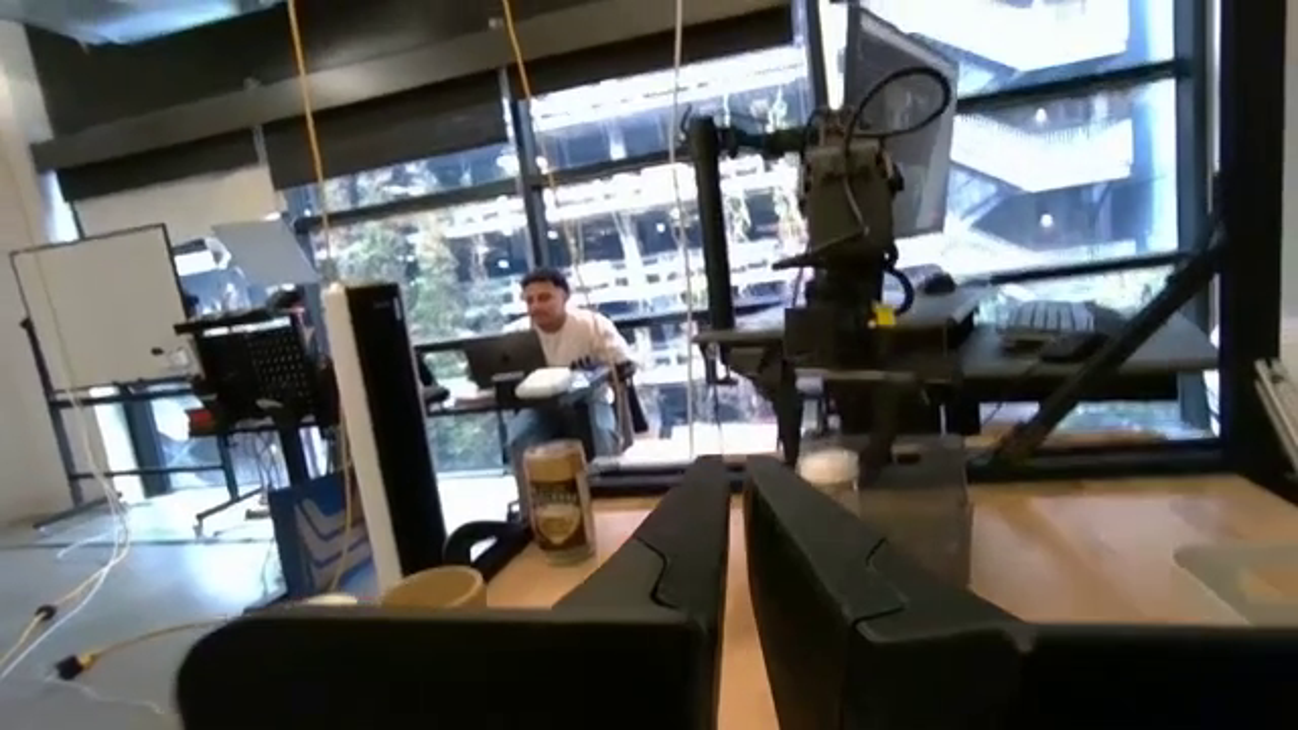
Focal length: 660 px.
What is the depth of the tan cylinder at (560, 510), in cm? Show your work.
Actual size ~ 11.9 cm
Endpoints: (551, 442), (568, 562)
Size in the image = sqrt((568 - 551)**2 + (562 - 442)**2) = 121 px
Depth = focal length * actual size / size in the image = 660 * 11.9 / 121 = 64.9 cm
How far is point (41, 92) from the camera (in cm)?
388.0
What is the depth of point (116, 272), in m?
3.480
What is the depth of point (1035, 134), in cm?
312.0
